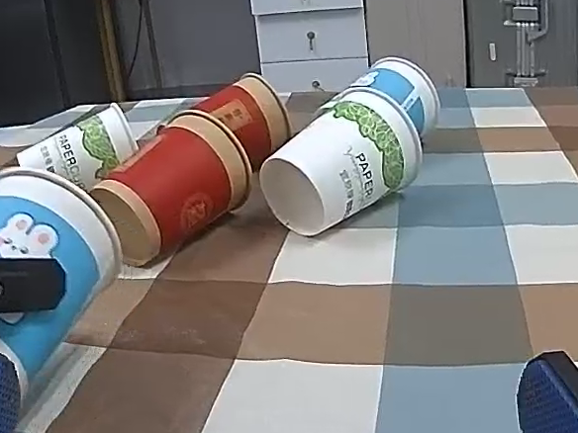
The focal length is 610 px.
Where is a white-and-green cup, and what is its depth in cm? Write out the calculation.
Pixel: (358, 151)
Edges: (266, 200), (411, 119)
Apparent size = sqrt((411 - 266)^2 + (200 - 119)^2) = 166 px
Real size: about 10.3 cm
Distance from the camera = focal length * real size / apparent size = 610 * 10.3 / 166 = 37.8 cm
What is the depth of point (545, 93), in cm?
58.8
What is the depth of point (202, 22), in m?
2.27
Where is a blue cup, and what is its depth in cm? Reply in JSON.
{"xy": [29, 214], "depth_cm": 22.6}
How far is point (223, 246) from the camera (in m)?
0.36
